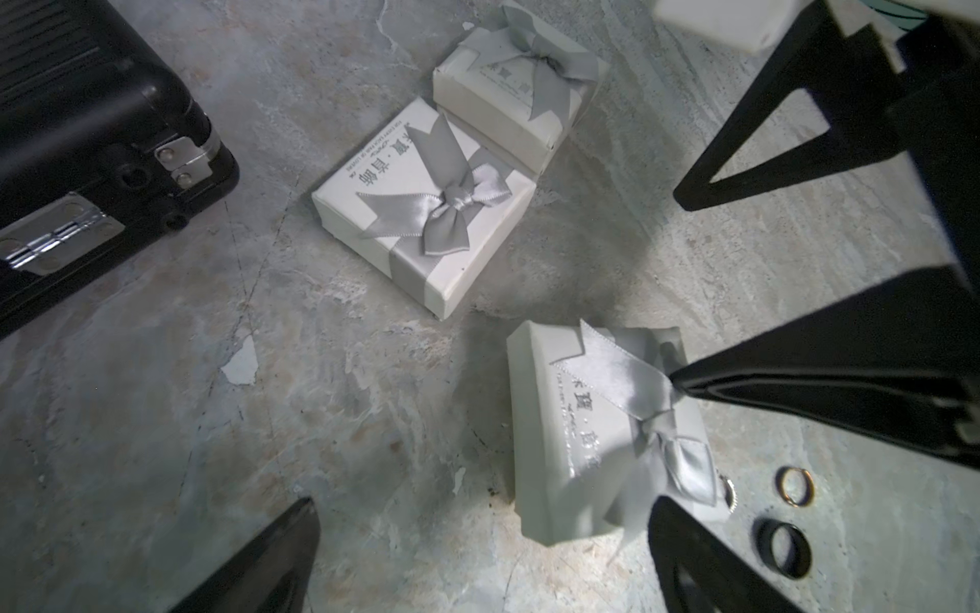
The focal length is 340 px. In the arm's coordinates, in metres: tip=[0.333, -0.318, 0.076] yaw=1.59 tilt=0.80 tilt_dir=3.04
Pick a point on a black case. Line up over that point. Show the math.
Black case: pixel (117, 160)
Going straight down, the gripper lands at: (466, 477)
Error right in the picture ≈ -0.134 m
Error up in the picture ≈ 0.110 m
Picture right, in the arm's axes = (cos(yaw), sin(yaw)) = (cos(1.59), sin(1.59)) = (-0.019, 1.000)
Picture up, in the arm's axes = (-sin(yaw), cos(yaw)) = (-1.000, -0.019)
Move = error right * picture right + error up * picture up = -0.134 * (-0.019, 1.000) + 0.110 * (-1.000, -0.019) = (-0.107, -0.136) m
Goal = tip + move = (0.333, -0.318) + (-0.107, -0.136) = (0.226, -0.454) m
Distance to move = sqrt((-0.107)^2 + (-0.136)^2) = 0.173 m
Lined up to begin with (within 0.02 m)? 0.173 >= 0.02, so no
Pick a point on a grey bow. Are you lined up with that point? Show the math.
Grey bow: pixel (518, 41)
Going straight down, the gripper lands at: (466, 477)
Error right in the picture ≈ 0.024 m
Error up in the picture ≈ 0.207 m
Picture right, in the arm's axes = (cos(yaw), sin(yaw)) = (cos(1.59), sin(1.59)) = (-0.019, 1.000)
Picture up, in the arm's axes = (-sin(yaw), cos(yaw)) = (-1.000, -0.019)
Move = error right * picture right + error up * picture up = 0.024 * (-0.019, 1.000) + 0.207 * (-1.000, -0.019) = (-0.207, 0.020) m
Goal = tip + move = (0.333, -0.318) + (-0.207, 0.020) = (0.126, -0.298) m
Distance to move = sqrt((-0.207)^2 + 0.020^2) = 0.208 m
Lined up (within 0.02 m)? 0.208 >= 0.02, so no
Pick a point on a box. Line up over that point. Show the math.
Box: pixel (386, 169)
Going straight down, the gripper lands at: (466, 477)
Error right in the picture ≈ -0.041 m
Error up in the picture ≈ 0.125 m
Picture right, in the arm's axes = (cos(yaw), sin(yaw)) = (cos(1.59), sin(1.59)) = (-0.019, 1.000)
Picture up, in the arm's axes = (-sin(yaw), cos(yaw)) = (-1.000, -0.019)
Move = error right * picture right + error up * picture up = -0.041 * (-0.019, 1.000) + 0.125 * (-1.000, -0.019) = (-0.124, -0.043) m
Goal = tip + move = (0.333, -0.318) + (-0.124, -0.043) = (0.209, -0.361) m
Distance to move = sqrt((-0.124)^2 + (-0.043)^2) = 0.131 m
Lined up to begin with (within 0.02 m)? 0.131 >= 0.02, so no
